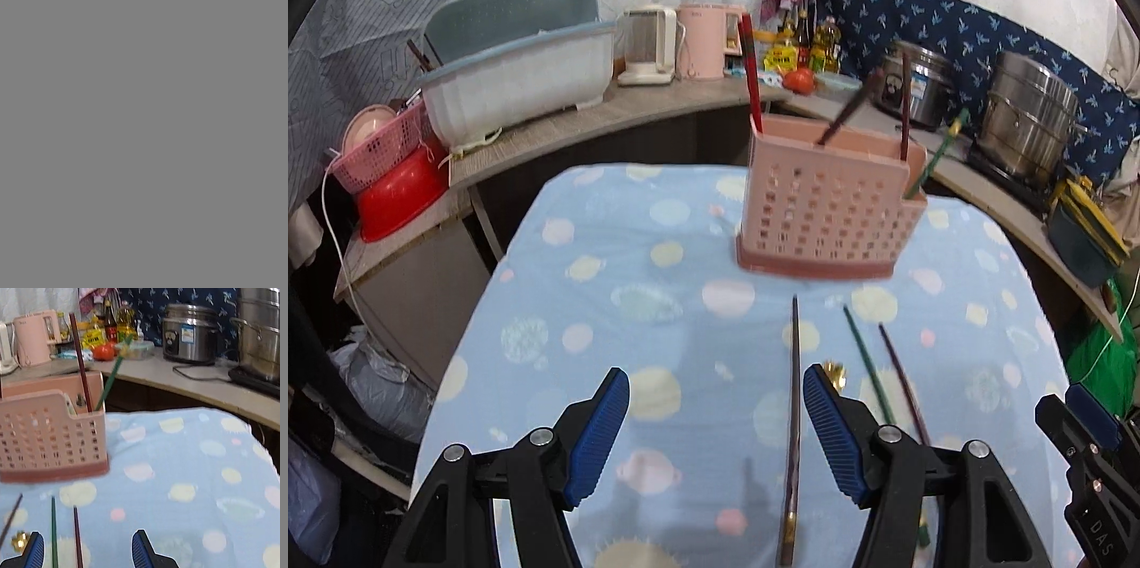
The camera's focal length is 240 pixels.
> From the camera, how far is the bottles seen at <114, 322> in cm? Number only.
120.7
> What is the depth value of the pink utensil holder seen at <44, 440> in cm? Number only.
31.5
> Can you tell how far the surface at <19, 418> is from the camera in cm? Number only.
29.2
